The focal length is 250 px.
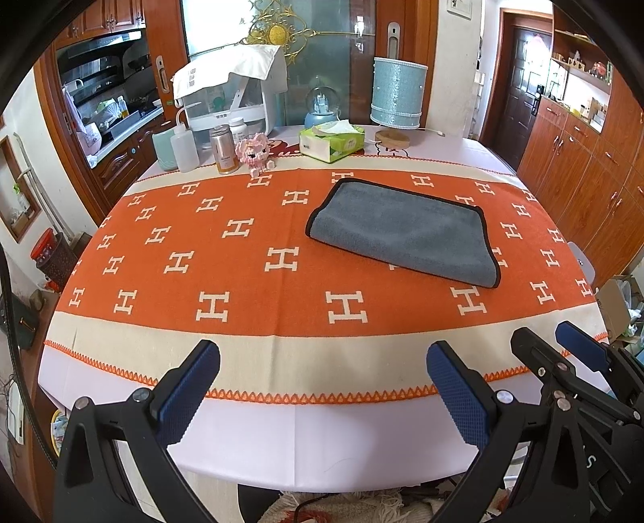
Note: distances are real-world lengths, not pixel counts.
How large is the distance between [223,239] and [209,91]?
0.51 meters

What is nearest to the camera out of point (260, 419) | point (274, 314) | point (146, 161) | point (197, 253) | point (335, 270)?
point (260, 419)

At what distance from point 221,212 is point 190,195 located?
4.87 inches

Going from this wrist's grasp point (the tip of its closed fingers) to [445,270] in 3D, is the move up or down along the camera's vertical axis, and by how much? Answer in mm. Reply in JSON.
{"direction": "up", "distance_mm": 38}

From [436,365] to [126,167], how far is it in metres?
1.83

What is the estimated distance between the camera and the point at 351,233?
338 millimetres

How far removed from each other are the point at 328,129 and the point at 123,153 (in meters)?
1.47

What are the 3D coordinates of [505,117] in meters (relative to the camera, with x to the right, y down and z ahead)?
(2.305, -1.934, 1.957)

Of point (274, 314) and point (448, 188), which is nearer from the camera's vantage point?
point (274, 314)

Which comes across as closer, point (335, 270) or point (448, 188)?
point (335, 270)

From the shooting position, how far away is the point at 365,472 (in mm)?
181

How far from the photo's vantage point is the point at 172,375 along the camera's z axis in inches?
3.00

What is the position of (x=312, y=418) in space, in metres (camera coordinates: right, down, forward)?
(-0.008, 0.147, 0.220)

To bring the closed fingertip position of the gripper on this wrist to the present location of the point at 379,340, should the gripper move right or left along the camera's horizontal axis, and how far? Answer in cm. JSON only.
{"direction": "right", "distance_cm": 6.8}

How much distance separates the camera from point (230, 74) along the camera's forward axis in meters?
0.44

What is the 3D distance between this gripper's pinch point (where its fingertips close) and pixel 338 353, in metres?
0.14

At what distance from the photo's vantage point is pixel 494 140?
7.560 ft

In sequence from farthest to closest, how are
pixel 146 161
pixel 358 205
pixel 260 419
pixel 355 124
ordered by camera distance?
pixel 146 161
pixel 355 124
pixel 358 205
pixel 260 419

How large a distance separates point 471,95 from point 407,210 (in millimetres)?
635

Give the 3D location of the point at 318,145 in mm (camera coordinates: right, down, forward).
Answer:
(-3, -279, 495)

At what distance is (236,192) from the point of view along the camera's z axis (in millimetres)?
457

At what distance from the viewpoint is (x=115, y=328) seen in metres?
0.28

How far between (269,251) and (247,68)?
475mm

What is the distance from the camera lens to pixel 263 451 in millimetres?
197

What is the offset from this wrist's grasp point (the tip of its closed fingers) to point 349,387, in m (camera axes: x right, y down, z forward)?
(0.030, 0.085, 0.108)

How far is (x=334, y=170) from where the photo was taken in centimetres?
49.8

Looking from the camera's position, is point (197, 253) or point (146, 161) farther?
point (146, 161)
